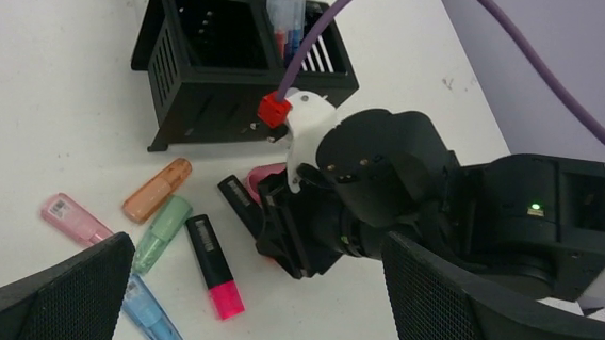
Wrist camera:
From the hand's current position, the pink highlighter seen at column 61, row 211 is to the left.
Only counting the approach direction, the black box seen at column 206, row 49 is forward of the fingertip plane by 0.317m.
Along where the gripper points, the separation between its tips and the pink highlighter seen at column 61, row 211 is 0.148m.
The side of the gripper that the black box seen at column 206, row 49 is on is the left.
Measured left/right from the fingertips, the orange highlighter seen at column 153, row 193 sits 0.108m left.
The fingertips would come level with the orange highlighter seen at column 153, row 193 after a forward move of 0.187m.
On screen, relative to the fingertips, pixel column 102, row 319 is lower.
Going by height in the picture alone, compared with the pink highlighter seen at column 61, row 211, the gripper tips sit lower.
